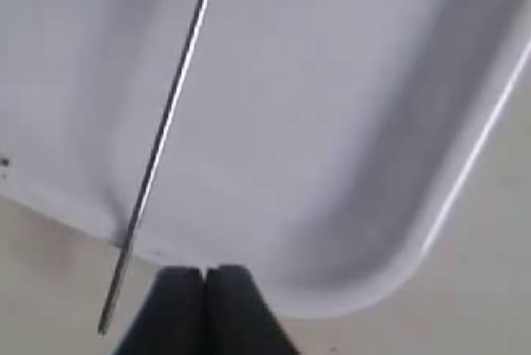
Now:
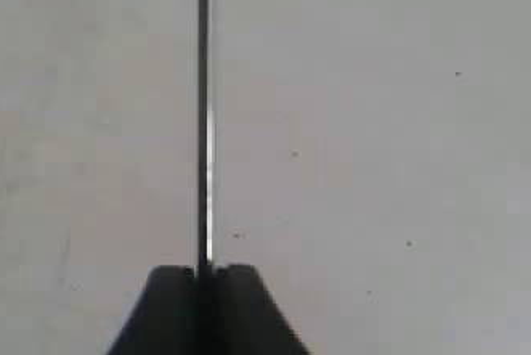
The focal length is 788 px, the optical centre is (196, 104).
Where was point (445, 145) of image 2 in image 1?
out of view
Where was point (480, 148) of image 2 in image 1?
out of view
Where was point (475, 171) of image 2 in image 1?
out of view
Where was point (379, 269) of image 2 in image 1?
out of view
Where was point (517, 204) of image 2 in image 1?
out of view
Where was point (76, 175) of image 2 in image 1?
out of view
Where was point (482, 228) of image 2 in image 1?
out of view
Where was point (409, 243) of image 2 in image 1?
out of view
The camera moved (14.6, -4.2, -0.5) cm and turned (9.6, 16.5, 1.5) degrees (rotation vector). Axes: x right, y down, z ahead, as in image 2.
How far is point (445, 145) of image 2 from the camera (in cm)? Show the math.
Same point in image 1: out of view, so can't triangulate
Depth by eye ≈ 22.9 cm
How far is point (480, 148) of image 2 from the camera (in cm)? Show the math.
Same point in image 1: out of view, so can't triangulate
Depth by eye ≈ 23.0 cm
